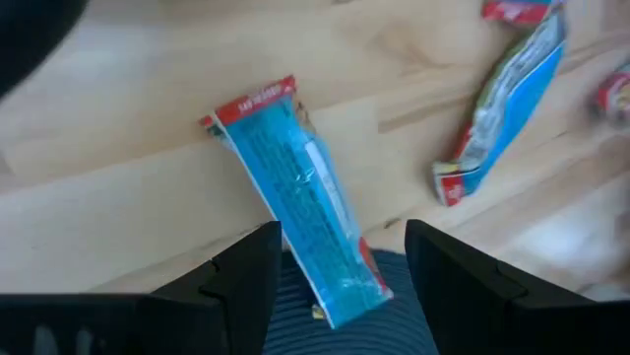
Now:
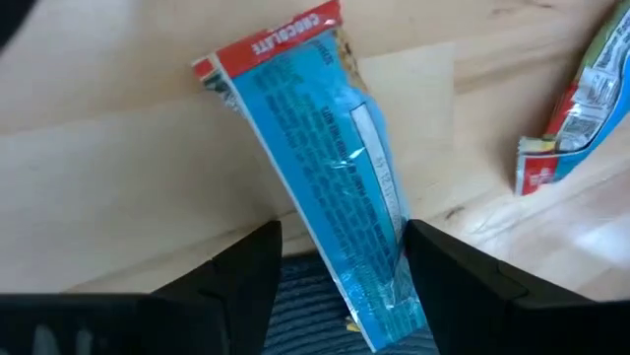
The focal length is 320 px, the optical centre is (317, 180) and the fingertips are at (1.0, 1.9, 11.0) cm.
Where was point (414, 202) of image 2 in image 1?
[360, 214]
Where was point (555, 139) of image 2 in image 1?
[457, 162]
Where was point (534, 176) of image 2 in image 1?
[450, 191]
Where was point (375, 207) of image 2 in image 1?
[325, 209]
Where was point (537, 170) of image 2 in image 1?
[452, 186]
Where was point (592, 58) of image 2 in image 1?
[482, 101]
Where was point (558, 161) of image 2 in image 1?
[463, 178]
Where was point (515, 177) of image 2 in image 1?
[437, 193]
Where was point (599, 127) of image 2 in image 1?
[488, 152]
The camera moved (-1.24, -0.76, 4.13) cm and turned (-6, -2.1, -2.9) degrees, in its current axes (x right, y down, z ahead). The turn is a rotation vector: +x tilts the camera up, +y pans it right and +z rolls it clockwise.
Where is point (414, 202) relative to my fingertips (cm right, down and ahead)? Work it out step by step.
In image 1: (360, 214)
Lens distortion: small
Without the rotation = (360, 214) rotated by (6, 2.1, 2.9) degrees = (371, 183)
Shift in x = 371 − 414 = -43 px
Pixels from centre = 371 − 317 = 54 px
Depth = (focal length × move right − pixels from centre × move ahead) ÷ shift = (320 × (-1.24) − 54 × 4.13) ÷ (-43) = (-396.8 − 223.02) ÷ (-43) = -619.82 ÷ (-43) = 14.4 cm
Right of the camera = (x − centre x) × depth ÷ focal length = (414 − 317) × 14.4 ÷ 320 = 4.4 cm
Down from the camera = (y − centre y) × depth ÷ focal length = (202 − 180) × 14.4 ÷ 320 = 1.0 cm
From the fingertips = (right, down, depth) − fingertips = (4.4, 1.0, 14.4) − (1.0, 1.9, 11.0) = (3.4, -0.9, 3.4) cm
Between the fingers? no
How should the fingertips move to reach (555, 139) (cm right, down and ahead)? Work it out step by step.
In image 1: (457, 162)
Lens distortion: small
Without the rotation = (457, 162) rotated by (6, 2.1, 2.9) degrees = (474, 135)
Shift in x = 474 − 555 = -81 px
Pixels from centre = 474 − 317 = 157 px
Depth = (focal length × move right − pixels from centre × move ahead) ÷ shift = (320 × (-1.24) − 157 × 4.13) ÷ (-81) = (-396.8 − 648.41) ÷ (-81) = -1045.21 ÷ (-81) = 12.9 cm
Right of the camera ≈ 9.8 cm
Down from the camera ≈ -1.7 cm
From the fingertips = (right, down, depth) − fingertips = (9.8, -1.7, 12.9) − (1.0, 1.9, 11.0) = (8.8, -3.6, 1.9) cm
Between the fingers? no
